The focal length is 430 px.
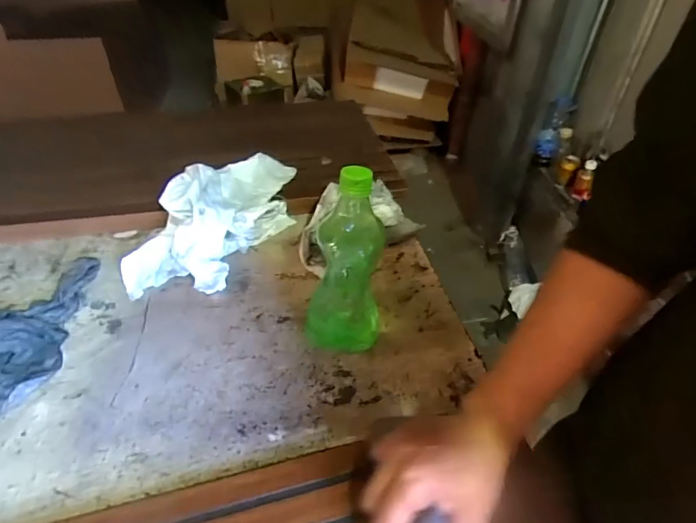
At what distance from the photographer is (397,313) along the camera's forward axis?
1.715 ft

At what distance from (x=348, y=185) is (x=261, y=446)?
0.25 metres

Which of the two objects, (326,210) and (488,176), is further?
(488,176)

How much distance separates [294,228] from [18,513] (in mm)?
430

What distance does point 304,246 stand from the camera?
0.58 metres

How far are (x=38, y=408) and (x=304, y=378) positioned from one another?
252 mm

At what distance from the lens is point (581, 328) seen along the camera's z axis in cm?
32.5

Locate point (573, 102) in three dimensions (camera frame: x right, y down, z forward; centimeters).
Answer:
(84.2, -59.5, 162.3)

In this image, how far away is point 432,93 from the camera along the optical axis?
2.28 metres

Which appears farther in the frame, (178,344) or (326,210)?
(326,210)

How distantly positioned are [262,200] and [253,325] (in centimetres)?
21.3

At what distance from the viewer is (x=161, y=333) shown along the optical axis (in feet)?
1.59

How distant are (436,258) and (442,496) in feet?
5.79

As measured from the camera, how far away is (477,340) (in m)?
1.57

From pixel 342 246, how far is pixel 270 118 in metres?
0.49

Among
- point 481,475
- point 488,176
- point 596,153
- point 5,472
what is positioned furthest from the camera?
point 488,176

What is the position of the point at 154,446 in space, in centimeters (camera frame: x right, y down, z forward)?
(-17.4, 16.6, 39.0)

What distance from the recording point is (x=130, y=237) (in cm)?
61.8

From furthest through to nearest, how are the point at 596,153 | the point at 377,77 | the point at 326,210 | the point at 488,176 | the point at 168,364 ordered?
the point at 377,77
the point at 488,176
the point at 596,153
the point at 326,210
the point at 168,364

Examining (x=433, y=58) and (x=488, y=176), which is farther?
(x=433, y=58)

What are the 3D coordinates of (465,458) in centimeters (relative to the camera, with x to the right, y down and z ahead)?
(8.4, 14.1, 31.0)

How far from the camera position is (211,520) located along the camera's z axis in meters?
0.33

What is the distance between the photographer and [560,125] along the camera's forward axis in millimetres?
1621
